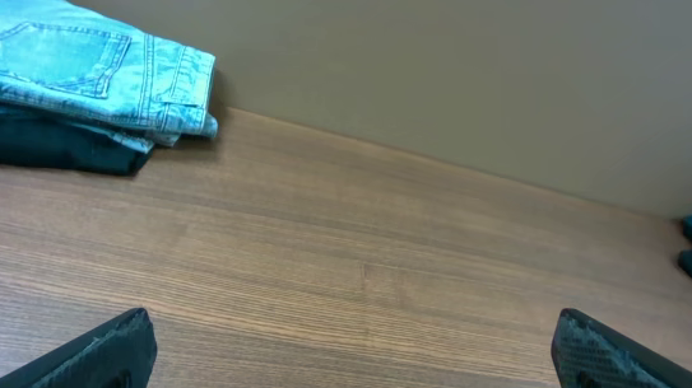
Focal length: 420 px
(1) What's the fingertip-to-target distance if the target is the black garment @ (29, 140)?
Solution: About 40.0 cm straight-line.
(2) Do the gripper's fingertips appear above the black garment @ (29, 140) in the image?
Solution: No.
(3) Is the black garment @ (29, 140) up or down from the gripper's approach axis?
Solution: It's down.
